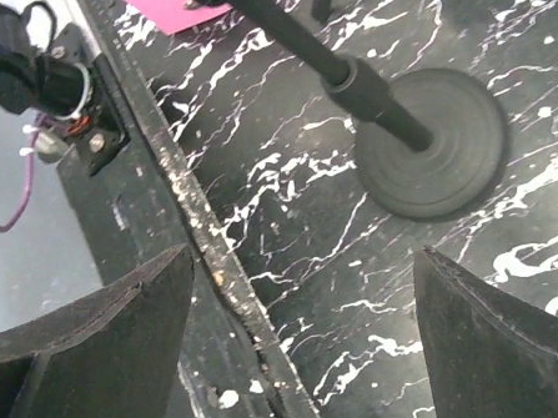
is the claw on the right of the round-based stand @ (435, 184)?
Answer:
No.
Is your hand currently to the right of the clip stand @ (432, 142)?
Answer:
No.
